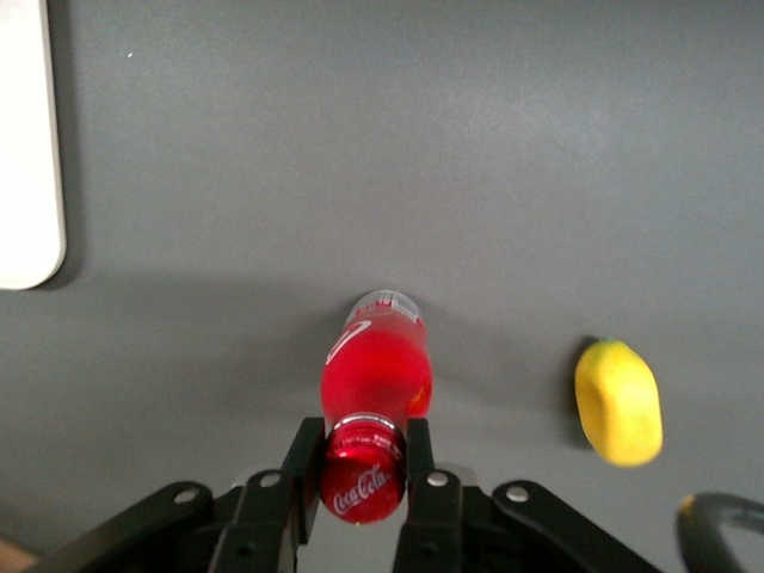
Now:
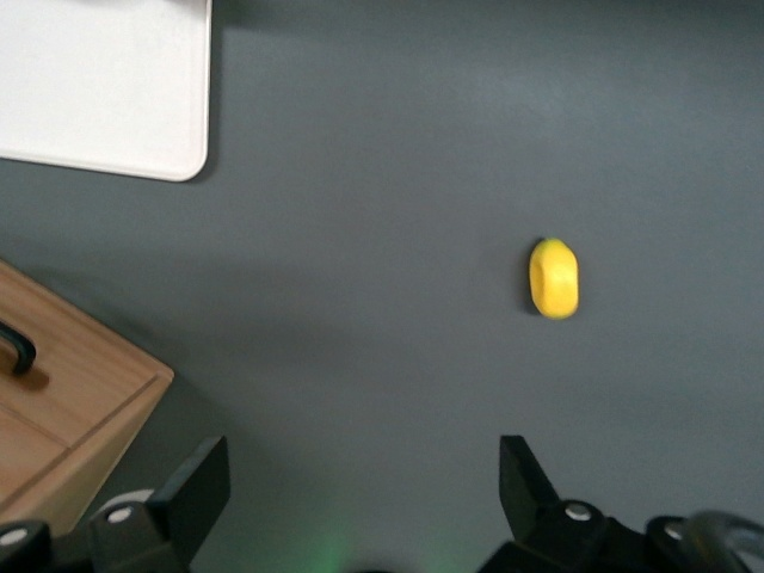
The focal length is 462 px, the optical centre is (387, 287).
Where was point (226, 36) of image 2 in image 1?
[76, 65]
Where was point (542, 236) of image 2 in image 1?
[591, 335]
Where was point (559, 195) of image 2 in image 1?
[612, 270]
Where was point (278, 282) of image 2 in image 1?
[192, 426]
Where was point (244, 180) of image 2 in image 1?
[125, 280]
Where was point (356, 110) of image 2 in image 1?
[287, 163]
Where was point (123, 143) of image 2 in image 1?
out of view
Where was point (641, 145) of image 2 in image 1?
[735, 185]
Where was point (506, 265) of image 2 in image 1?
[538, 380]
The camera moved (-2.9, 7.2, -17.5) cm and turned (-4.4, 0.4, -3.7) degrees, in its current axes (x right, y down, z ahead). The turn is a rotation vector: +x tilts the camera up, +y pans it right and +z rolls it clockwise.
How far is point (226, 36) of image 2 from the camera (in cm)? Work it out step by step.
Match in image 1: (76, 65)
Lens distortion: small
Without the rotation = (76, 65) rotated by (4.4, -0.4, 3.7) degrees = (75, -3)
Shift in x = 75 - 226 = -151 px
Pixels from centre = 75 - 387 = -312 px
Depth = (focal length * move right - pixels from centre * move ahead) / shift = (462 * (-2.9) - (-312) * (-17.5)) / (-151) = (-1339.8 - 5460) / (-151) = -6799.8 / (-151) = 45.0 cm
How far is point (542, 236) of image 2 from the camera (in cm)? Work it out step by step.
Match in image 1: (591, 335)
Lens distortion: small
Without the rotation = (591, 335) rotated by (4.4, -0.4, 3.7) degrees = (584, 312)
Shift in y = 312 - 236 = 76 px
Pixels from centre = 312 - 287 = 25 px
Depth = (focal length * move down - pixels from centre * move ahead) / shift = (462 * 7.2 - 25 * (-17.5)) / 76 = (3326.4 - (-437.5)) / 76 = 3763.9 / 76 = 49.5 cm
